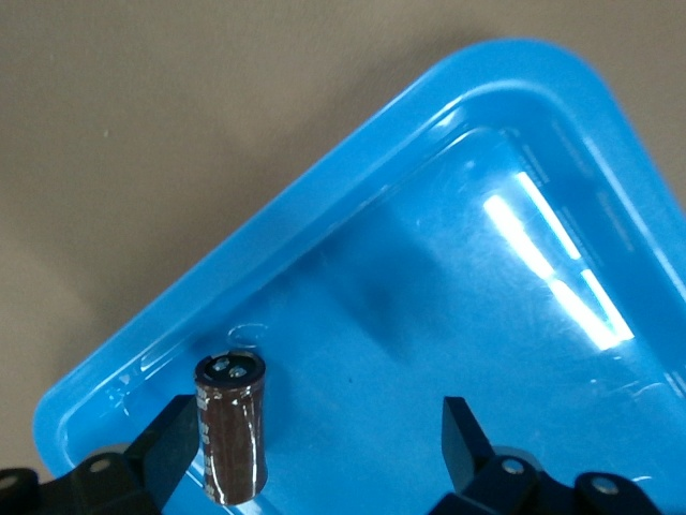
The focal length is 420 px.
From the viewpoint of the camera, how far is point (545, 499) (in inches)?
3.89

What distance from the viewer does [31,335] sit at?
199 mm

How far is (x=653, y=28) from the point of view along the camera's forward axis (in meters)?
0.138

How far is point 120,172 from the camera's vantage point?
170 millimetres

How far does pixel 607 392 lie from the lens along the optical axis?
179 mm

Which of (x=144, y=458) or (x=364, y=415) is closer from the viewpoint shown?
(x=144, y=458)

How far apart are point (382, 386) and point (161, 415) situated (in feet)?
0.309

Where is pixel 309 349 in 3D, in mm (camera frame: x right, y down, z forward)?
(-17, 39, 185)

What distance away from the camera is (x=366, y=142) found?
125 mm

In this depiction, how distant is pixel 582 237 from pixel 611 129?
50mm

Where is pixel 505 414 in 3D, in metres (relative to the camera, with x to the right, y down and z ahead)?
(0.072, 0.069, 0.187)

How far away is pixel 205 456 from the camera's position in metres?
0.176

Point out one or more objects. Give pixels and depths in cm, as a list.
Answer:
- brown capacitor (230, 435): 17.1 cm
- tray floor (450, 267): 16.8 cm

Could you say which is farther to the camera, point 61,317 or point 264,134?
point 61,317

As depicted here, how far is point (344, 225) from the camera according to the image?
16.5 cm

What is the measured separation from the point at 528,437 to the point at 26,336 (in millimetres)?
244

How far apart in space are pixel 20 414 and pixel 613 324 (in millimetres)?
289
